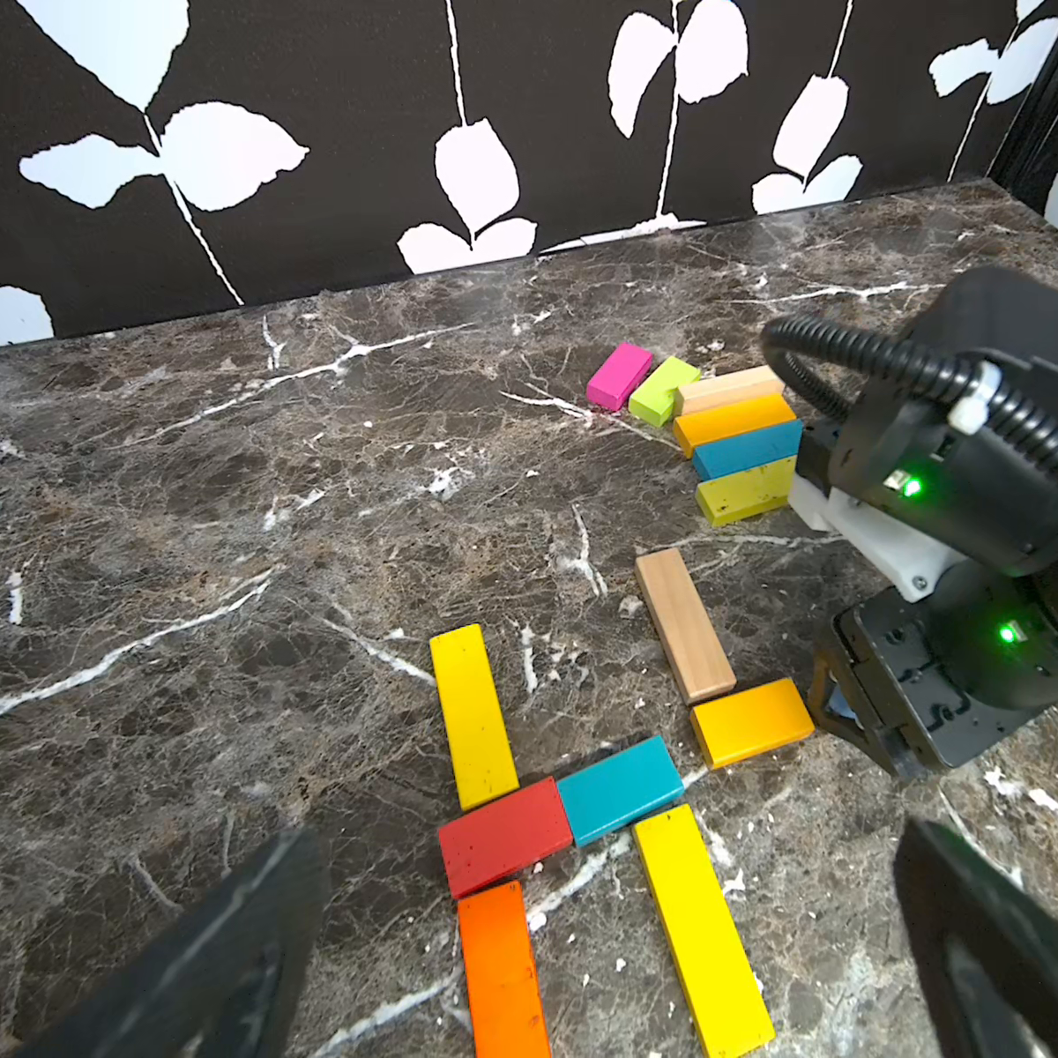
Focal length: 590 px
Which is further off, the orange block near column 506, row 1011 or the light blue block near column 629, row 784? The light blue block
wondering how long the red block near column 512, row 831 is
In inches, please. About 2.3 inches
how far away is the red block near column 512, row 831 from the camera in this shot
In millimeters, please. About 284 millimeters
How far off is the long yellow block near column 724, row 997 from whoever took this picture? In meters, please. About 0.252 meters
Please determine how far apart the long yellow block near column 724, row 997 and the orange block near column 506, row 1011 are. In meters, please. About 0.092 meters
